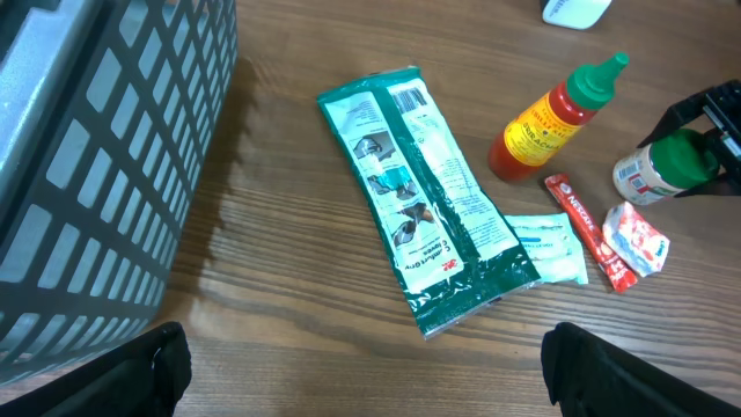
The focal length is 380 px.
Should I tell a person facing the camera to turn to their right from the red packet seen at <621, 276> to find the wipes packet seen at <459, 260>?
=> yes
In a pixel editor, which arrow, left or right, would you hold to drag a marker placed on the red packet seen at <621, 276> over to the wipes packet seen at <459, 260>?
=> left
